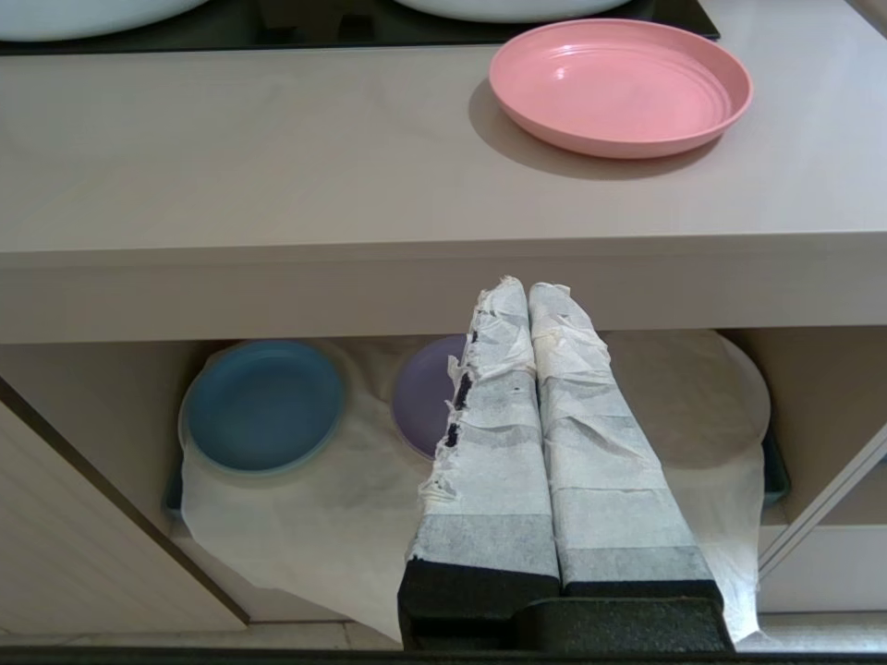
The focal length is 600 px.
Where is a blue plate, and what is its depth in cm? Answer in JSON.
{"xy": [263, 405], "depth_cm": 76.6}
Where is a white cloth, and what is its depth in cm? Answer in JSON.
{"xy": [329, 518], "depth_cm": 70.7}
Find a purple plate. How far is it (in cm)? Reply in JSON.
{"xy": [431, 392], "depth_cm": 77.6}
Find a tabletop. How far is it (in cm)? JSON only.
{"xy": [255, 157], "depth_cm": 43.0}
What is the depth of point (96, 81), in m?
0.51
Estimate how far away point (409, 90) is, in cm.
48.8
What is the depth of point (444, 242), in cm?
37.0
